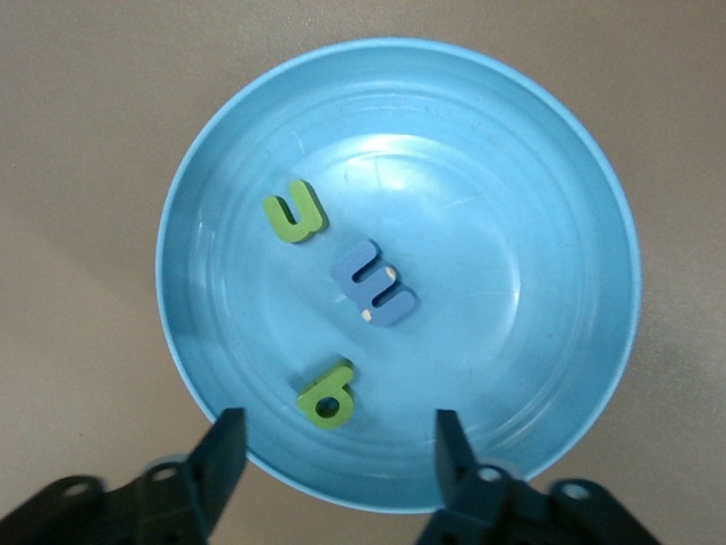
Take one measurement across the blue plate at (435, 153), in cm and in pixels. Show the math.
Real size ≈ 19.6 cm
Opposite edges: (170, 346), (625, 198)
Size in pixels = √((625 − 170)² + (346 − 198)²) = 478 px
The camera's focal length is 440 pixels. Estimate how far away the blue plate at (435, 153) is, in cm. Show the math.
Depth = focal length × real size ÷ size in pixels = 440 × 19.6 ÷ 478 = 18.0 cm
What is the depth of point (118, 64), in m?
0.20
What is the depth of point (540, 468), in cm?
18.3
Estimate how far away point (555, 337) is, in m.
0.19
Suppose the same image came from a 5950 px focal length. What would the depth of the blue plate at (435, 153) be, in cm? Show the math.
Depth = focal length × real size ÷ size in pixels = 5950 × 19.6 ÷ 478 = 244.0 cm
